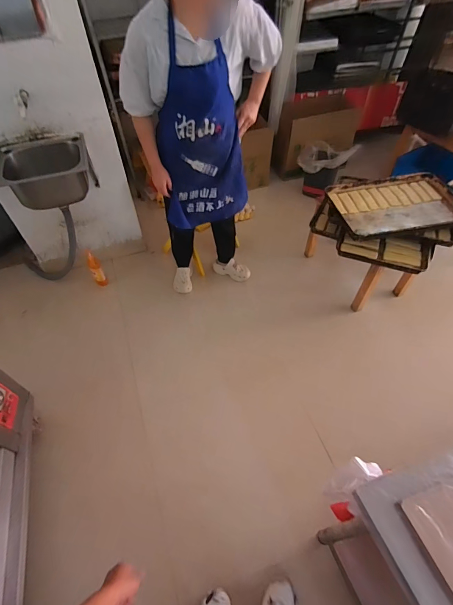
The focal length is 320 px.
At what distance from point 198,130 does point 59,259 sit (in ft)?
4.372

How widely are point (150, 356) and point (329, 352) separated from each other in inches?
43.98

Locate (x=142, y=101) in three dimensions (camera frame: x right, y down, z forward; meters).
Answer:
(-0.329, -0.777, 1.267)

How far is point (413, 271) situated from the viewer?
1.545 meters

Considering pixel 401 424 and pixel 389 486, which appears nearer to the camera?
pixel 389 486

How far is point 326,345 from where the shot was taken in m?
2.041

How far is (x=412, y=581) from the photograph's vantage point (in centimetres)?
61.4

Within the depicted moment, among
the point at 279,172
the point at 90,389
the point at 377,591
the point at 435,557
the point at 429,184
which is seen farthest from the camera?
the point at 279,172

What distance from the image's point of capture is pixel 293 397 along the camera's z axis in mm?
1803

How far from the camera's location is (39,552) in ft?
5.527

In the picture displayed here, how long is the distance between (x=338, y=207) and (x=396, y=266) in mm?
403

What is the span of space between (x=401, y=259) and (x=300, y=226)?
1.388m

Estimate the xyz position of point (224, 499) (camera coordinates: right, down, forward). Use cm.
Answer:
(-1.0, 98.2, 153.4)

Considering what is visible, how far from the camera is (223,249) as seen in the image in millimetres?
2092

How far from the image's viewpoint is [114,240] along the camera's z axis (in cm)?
221.6

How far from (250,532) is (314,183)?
2.454 meters

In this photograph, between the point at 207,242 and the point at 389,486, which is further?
the point at 207,242

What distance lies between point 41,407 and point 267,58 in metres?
2.105

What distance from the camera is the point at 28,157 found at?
5.085 feet

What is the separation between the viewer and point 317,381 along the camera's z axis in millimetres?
1925

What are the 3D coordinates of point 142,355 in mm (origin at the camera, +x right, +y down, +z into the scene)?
(-510, 325, 1881)

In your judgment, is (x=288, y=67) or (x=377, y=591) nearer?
(x=377, y=591)

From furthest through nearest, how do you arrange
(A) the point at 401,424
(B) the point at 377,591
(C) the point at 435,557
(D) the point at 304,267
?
(D) the point at 304,267
(A) the point at 401,424
(B) the point at 377,591
(C) the point at 435,557
